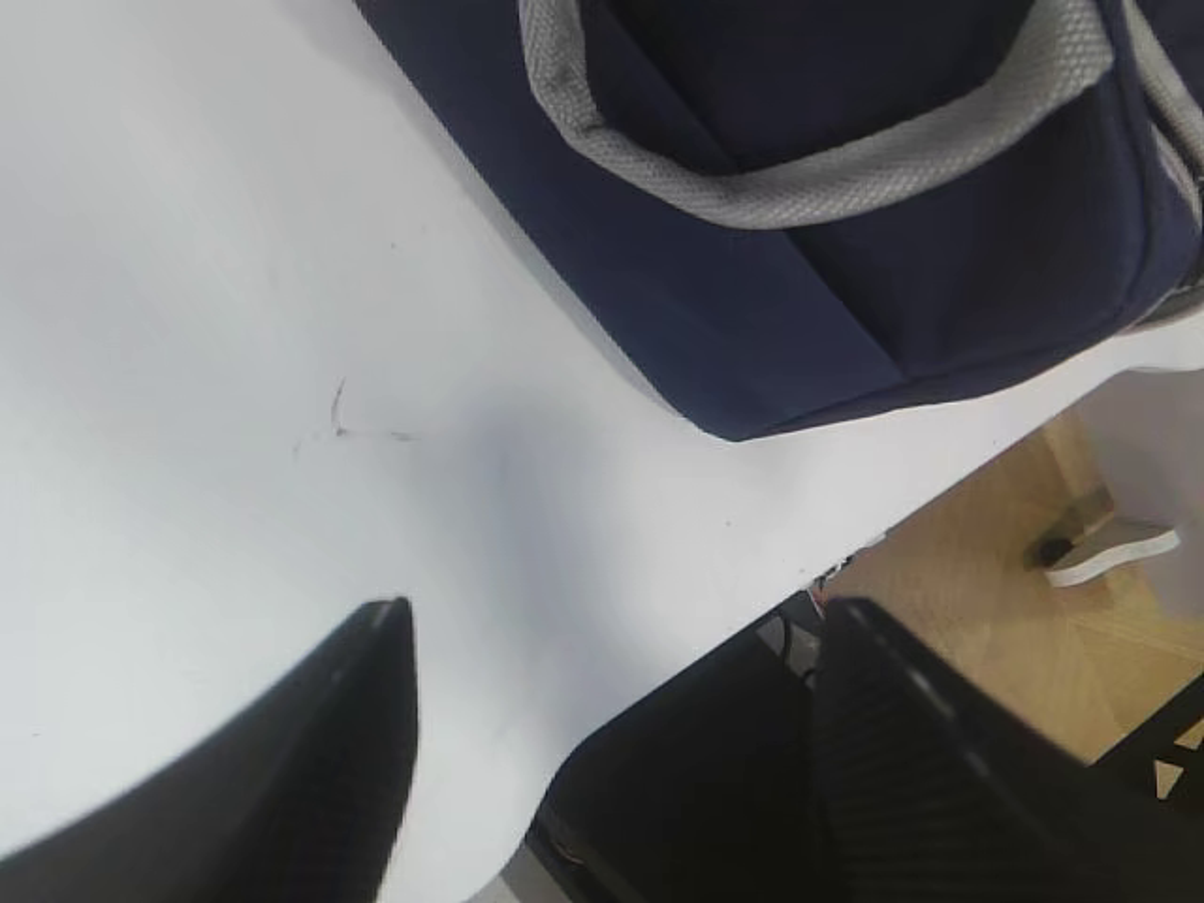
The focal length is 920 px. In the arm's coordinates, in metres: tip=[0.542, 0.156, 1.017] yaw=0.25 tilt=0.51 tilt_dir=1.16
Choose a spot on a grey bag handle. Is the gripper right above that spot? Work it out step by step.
Grey bag handle: pixel (1060, 55)
Going straight down, the gripper lands at: (402, 523)
Gap right in the picture: about 0.082 m
Gap up in the picture: about 0.096 m
Picture right, in the arm's axes = (cos(yaw), sin(yaw)) = (cos(0.25), sin(0.25)) = (0.969, 0.247)
Picture up, in the arm's axes = (-sin(yaw), cos(yaw)) = (-0.247, 0.969)
Move = gap right * picture right + gap up * picture up = 0.082 * (0.969, 0.247) + 0.096 * (-0.247, 0.969) = (0.056, 0.113) m
Target = tip + move = (0.542, 0.156) + (0.056, 0.113) = (0.598, 0.269) m
Length of the move = sqrt(0.056^2 + 0.113^2) = 0.126 m
Lined up (within 0.02 m)? 0.126 >= 0.02, so no
